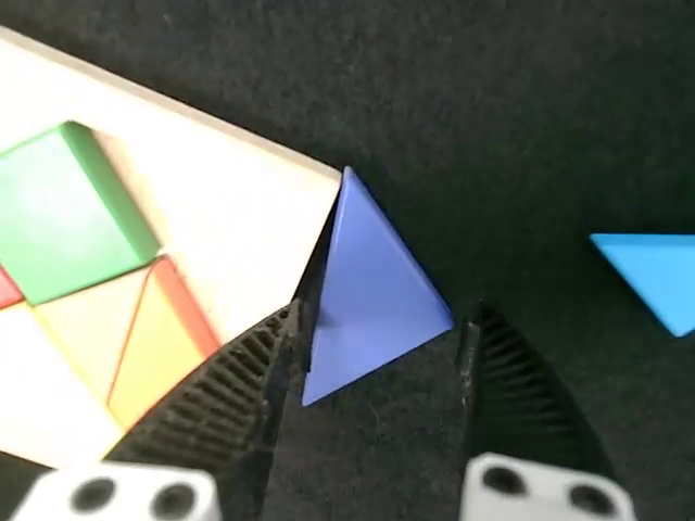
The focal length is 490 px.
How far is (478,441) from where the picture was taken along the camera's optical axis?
85mm

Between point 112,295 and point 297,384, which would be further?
point 297,384

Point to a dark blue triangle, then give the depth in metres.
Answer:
(369, 288), 0.128 metres

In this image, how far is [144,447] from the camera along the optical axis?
8.4 centimetres

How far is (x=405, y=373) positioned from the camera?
14.5 cm

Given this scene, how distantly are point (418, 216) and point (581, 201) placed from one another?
0.039 meters

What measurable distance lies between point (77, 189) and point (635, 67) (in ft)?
0.420

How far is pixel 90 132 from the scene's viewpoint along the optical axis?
116 millimetres

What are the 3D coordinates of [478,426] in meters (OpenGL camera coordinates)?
(0.024, -0.031, -0.088)

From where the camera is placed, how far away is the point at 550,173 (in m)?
0.118

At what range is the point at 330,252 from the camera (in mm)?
125

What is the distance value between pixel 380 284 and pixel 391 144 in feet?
0.117

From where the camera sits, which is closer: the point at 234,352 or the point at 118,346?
the point at 234,352

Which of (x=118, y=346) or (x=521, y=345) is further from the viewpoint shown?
(x=118, y=346)

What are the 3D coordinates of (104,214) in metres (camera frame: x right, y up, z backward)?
(-0.056, 0.009, -0.117)

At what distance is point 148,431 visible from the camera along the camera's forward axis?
8.7cm

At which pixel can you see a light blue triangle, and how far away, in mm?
(652, 278), 119 mm

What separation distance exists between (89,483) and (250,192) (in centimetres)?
7.0

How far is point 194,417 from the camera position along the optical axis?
9.1cm
